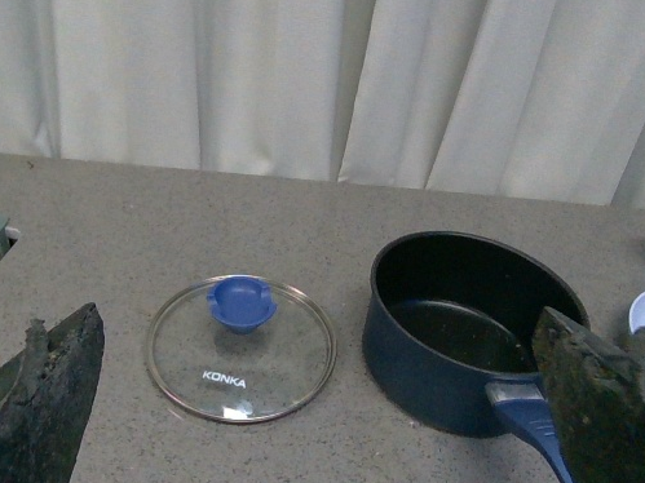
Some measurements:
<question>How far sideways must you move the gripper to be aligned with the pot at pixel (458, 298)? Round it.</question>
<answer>Right by 7 in</answer>
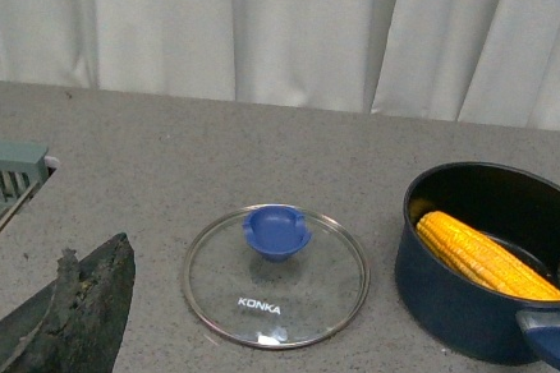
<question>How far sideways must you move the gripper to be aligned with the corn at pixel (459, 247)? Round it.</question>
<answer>Right by 5 in</answer>
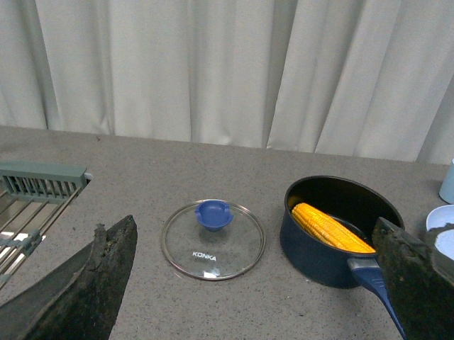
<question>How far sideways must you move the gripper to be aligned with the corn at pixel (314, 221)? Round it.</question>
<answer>Right by 5 in</answer>
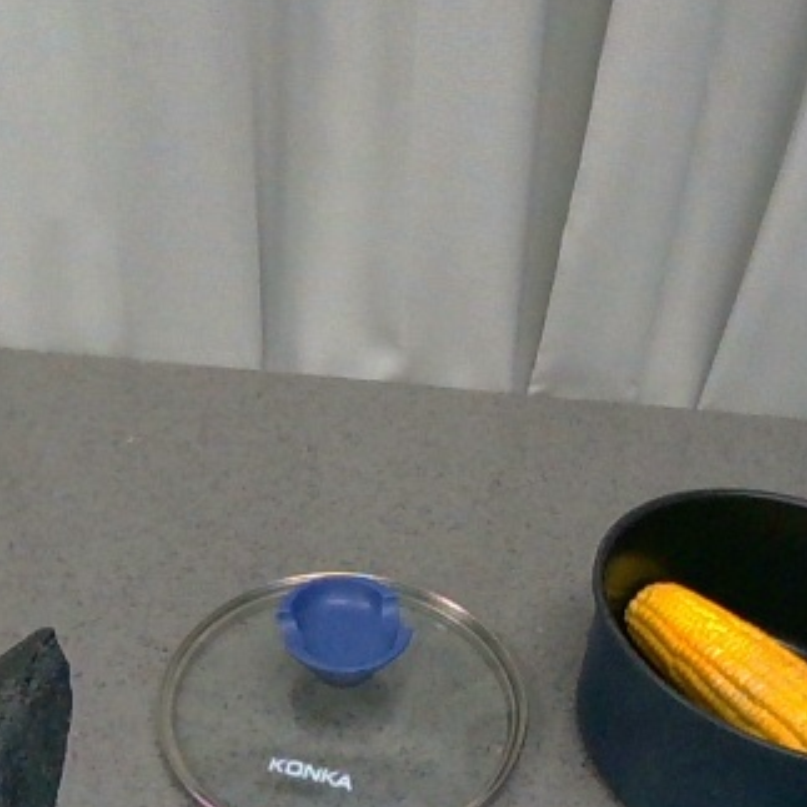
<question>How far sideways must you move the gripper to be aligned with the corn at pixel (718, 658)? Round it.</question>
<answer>Right by 5 in</answer>
